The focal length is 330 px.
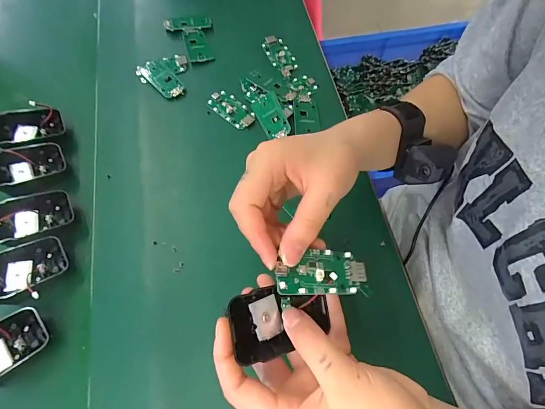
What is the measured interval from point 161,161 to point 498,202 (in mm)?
323

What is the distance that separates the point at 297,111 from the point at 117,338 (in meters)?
0.31

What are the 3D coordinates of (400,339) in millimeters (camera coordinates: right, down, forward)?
(125, 133, 326)

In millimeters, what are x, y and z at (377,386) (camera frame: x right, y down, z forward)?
(58, 102, 186)

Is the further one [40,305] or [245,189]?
[40,305]

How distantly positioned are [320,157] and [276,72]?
0.24 meters

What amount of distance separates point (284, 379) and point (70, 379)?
0.20m

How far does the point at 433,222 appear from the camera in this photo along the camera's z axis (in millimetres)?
366

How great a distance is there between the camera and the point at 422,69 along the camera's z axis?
0.86 metres

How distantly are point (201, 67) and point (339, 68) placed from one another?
532 millimetres

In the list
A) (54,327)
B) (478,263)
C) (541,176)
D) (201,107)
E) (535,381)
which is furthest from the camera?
(201,107)

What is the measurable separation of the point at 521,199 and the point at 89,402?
367 mm

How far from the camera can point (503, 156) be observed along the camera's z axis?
0.750 ft

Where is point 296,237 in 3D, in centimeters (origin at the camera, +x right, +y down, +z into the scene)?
(1.5, 2.1, 21.1)

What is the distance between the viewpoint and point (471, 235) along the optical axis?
27.8 centimetres

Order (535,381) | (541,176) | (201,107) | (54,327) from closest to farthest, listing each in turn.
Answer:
1. (541,176)
2. (535,381)
3. (54,327)
4. (201,107)

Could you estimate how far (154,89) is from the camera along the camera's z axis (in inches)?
16.26

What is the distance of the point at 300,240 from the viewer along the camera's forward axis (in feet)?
0.70

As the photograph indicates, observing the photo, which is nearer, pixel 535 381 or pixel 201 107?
pixel 535 381

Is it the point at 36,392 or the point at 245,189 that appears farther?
the point at 36,392

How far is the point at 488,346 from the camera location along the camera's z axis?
0.901 ft

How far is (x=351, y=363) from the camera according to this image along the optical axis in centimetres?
19.3

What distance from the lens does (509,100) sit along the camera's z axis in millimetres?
228
